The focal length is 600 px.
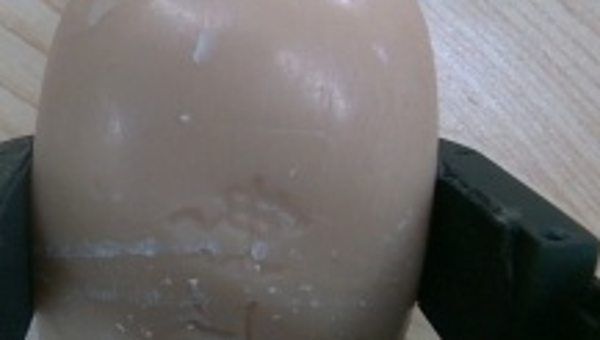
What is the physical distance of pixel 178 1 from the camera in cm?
6.4

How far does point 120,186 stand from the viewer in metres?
0.065

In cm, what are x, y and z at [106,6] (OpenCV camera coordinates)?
(-2.2, -1.9, 6.5)

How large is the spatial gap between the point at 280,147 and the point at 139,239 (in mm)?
19

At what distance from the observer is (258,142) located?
6.5 cm

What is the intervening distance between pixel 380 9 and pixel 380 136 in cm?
1.5

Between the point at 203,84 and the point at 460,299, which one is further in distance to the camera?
the point at 460,299

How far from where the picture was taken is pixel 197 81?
64 mm

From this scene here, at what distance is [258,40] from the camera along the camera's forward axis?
0.212ft

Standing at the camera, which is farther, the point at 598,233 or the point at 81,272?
the point at 598,233

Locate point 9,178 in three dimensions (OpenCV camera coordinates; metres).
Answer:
(-0.038, 0.001, 0.074)

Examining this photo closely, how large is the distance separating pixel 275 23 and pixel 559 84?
0.313 feet

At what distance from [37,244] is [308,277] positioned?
0.036 metres

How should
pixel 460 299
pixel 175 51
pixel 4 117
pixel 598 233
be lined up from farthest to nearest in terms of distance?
1. pixel 598 233
2. pixel 4 117
3. pixel 460 299
4. pixel 175 51

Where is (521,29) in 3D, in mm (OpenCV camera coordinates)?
(46, -30, 137)

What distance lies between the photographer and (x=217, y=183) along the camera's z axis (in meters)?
0.066

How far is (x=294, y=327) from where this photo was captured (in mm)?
72

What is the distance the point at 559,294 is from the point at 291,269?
0.102ft

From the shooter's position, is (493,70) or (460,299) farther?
(493,70)

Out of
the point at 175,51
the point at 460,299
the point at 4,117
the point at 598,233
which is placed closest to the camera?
the point at 175,51

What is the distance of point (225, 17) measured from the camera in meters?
0.064

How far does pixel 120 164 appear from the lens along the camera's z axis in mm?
65

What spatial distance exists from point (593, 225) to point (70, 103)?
0.411 ft
